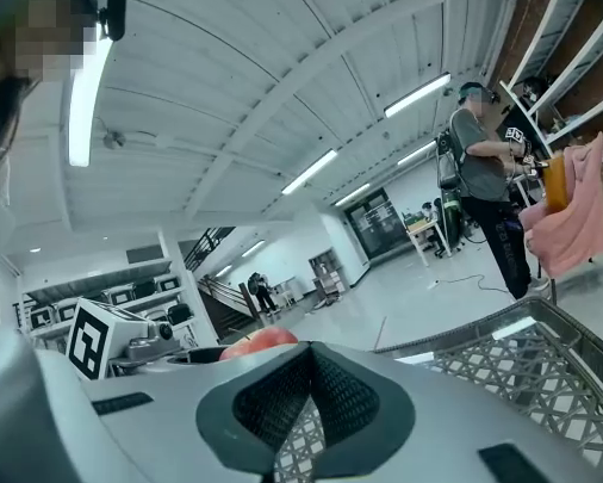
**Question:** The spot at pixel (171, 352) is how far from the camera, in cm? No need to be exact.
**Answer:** about 14 cm

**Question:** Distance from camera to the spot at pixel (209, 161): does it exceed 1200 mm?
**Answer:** yes

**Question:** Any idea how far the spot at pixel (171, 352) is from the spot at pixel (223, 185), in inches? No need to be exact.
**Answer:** about 135 in

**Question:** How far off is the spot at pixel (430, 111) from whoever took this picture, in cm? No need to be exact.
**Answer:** about 316 cm

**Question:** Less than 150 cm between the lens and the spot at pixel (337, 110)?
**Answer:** no

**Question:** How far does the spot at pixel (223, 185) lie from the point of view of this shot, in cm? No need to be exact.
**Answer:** about 311 cm

